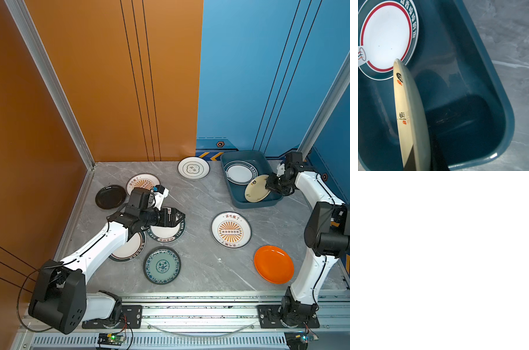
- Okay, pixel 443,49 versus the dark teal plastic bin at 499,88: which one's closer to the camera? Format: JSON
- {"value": "dark teal plastic bin at 499,88"}
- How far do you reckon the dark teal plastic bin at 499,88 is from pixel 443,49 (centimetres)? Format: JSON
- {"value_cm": 11.3}
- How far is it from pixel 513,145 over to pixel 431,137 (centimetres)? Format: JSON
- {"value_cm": 16.6}
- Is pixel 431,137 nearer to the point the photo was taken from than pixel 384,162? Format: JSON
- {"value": true}
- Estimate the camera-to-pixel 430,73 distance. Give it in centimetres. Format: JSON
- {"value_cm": 19.0}
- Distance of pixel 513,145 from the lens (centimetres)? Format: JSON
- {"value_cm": 18.4}
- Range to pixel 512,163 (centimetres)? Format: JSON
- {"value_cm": 18.7}
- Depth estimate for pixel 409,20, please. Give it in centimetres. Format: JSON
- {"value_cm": 17.6}
